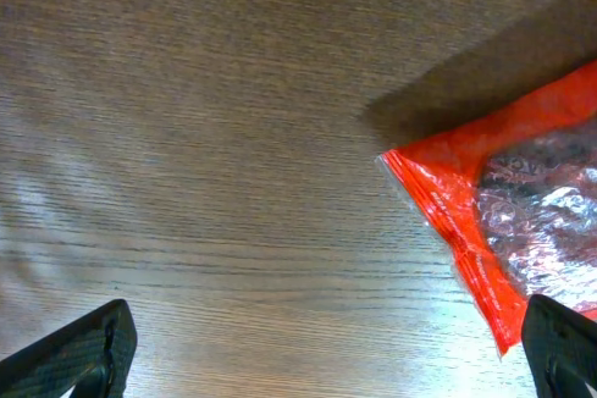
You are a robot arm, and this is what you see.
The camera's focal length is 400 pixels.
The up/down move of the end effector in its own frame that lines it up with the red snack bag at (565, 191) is 0.8 cm up.
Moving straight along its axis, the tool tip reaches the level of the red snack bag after 5.2 cm.
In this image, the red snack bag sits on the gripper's right.
